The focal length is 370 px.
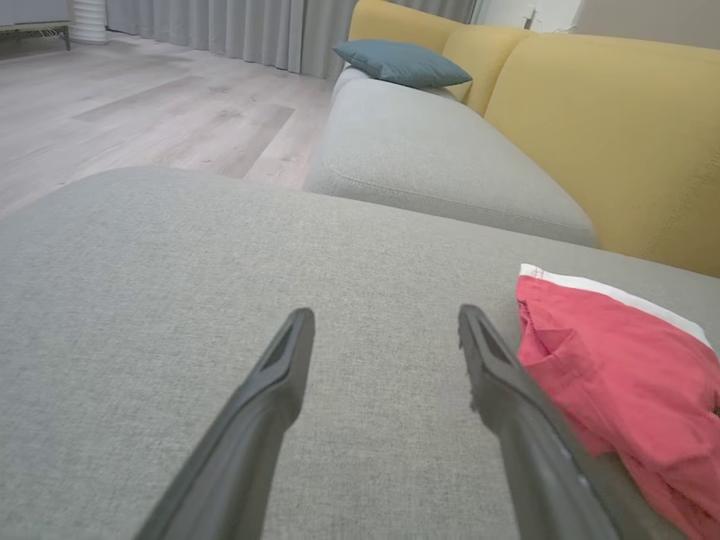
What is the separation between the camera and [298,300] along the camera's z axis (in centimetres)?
26.4

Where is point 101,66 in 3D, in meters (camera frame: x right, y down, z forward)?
(-1.490, -1.177, 2.192)

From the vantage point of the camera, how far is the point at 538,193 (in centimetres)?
69.2

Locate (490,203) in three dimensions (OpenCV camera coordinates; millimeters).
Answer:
(230, -117, 636)

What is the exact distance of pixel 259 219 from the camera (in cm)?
35.7

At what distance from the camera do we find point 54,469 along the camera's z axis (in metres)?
0.157

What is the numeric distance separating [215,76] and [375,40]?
136.6 centimetres

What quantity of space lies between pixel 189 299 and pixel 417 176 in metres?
0.480

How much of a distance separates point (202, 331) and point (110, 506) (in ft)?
0.327

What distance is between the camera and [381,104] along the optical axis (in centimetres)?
101.4

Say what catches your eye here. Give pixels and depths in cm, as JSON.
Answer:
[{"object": "blue pillow", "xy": [403, 64], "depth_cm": 155.0}, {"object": "garment", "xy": [625, 368], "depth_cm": 19.4}, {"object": "yellow backrest", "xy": [654, 135], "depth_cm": 63.3}]

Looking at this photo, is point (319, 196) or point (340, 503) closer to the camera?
point (340, 503)

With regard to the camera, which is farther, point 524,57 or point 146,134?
point 146,134

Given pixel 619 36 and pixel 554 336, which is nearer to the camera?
pixel 554 336

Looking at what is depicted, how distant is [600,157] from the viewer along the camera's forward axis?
76.7cm

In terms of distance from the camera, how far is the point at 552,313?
0.230 meters

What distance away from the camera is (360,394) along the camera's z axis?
0.208m

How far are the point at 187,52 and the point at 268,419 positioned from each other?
3.768m
